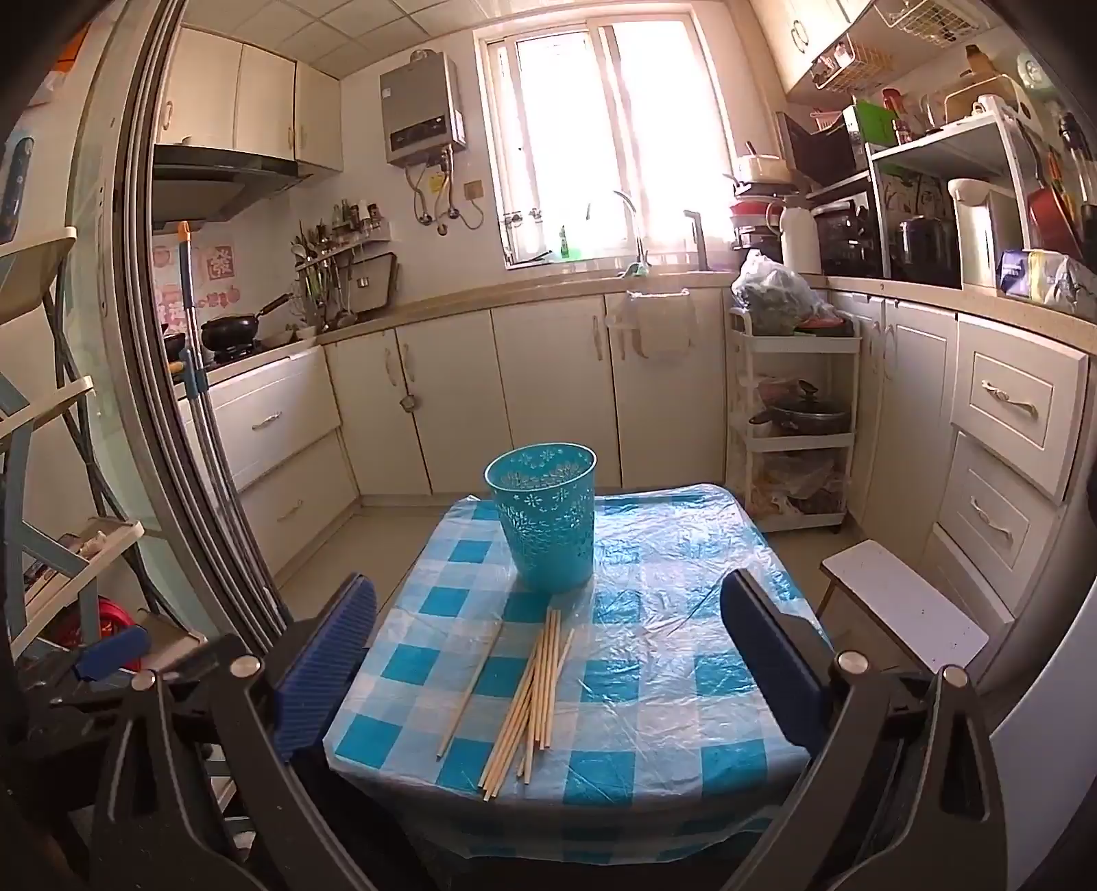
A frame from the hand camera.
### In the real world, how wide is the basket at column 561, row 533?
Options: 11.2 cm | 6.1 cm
11.2 cm

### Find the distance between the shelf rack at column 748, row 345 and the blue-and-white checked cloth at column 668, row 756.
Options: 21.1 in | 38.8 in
38.8 in

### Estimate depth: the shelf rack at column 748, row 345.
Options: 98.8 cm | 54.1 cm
98.8 cm

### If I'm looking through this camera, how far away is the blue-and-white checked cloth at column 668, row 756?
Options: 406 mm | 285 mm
285 mm

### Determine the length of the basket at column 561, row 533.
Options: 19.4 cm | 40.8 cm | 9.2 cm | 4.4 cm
19.4 cm

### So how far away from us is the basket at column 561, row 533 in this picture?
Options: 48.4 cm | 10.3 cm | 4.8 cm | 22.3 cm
48.4 cm

